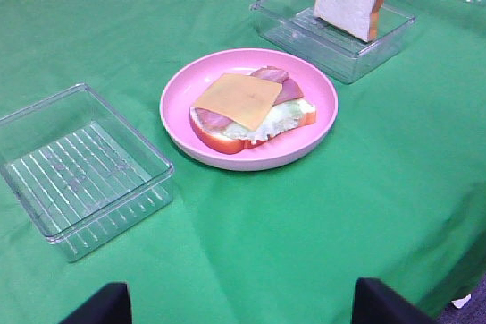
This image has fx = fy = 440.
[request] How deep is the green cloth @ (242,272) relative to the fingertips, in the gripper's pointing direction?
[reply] The green cloth @ (242,272): 0.254 m.
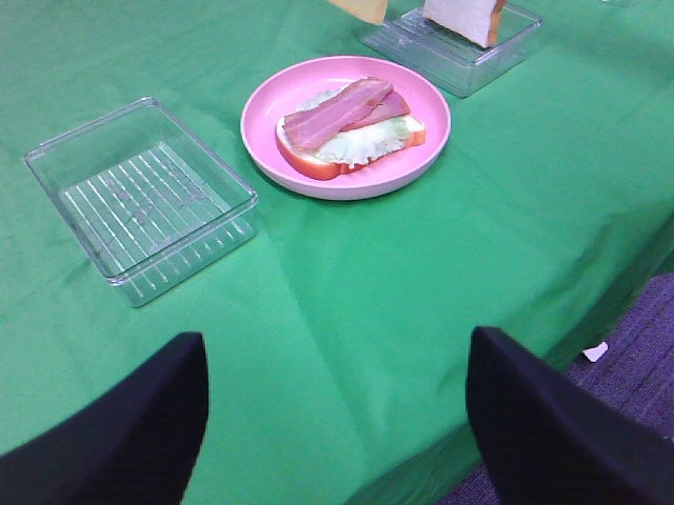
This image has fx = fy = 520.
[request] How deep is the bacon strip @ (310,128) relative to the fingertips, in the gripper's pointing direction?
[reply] The bacon strip @ (310,128): 0.413 m.
